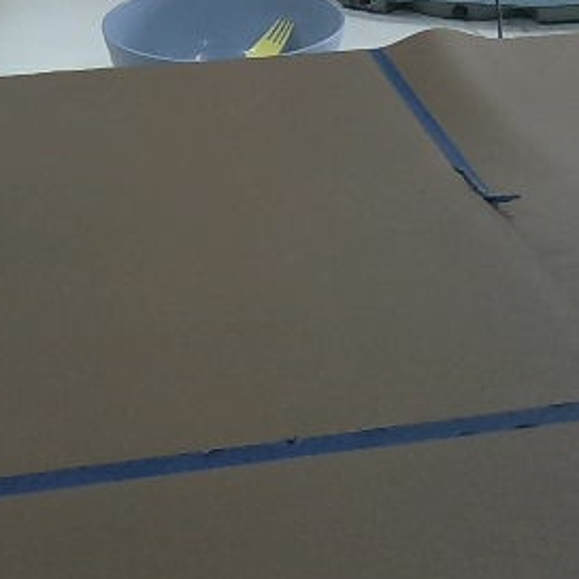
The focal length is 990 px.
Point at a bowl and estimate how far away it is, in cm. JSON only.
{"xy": [207, 20], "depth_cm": 87.3}
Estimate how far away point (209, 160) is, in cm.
57.1
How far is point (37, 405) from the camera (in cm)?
39.1
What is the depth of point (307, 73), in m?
0.684
